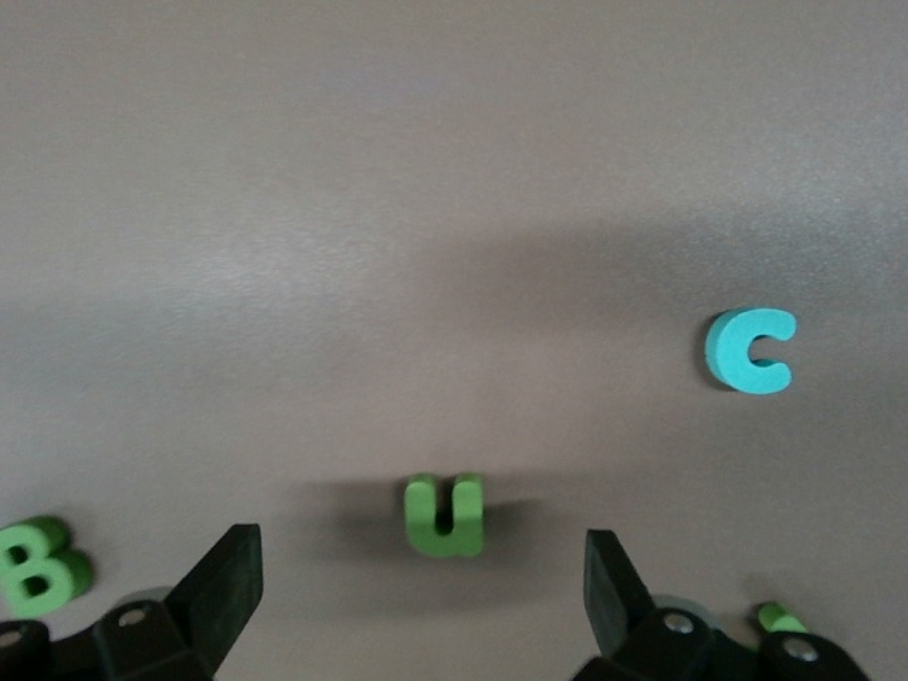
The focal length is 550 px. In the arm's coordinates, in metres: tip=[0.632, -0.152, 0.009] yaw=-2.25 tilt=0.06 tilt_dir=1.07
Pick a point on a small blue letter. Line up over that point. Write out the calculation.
Small blue letter: pixel (735, 329)
Spot straight below the gripper: (425, 547)
Error right in the picture ≈ 0.091 m
Error up in the picture ≈ 0.066 m
Picture right, in the arm's axes = (cos(yaw), sin(yaw)) = (cos(-2.25), sin(-2.25)) = (-0.628, -0.778)
Picture up, in the arm's axes = (-sin(yaw), cos(yaw)) = (0.778, -0.628)
Move = error right × picture right + error up × picture up = 0.091 × (-0.628, -0.778) + 0.066 × (0.778, -0.628) = (-0.006, -0.112) m
Goal = tip + move = (0.632, -0.152) + (-0.006, -0.112) = (0.626, -0.264) m
Length of the move = √((-0.006)² + (-0.112)²) = 0.112 m
Lined up before the move (within 0.02 m)? 0.112 ≥ 0.02, so no
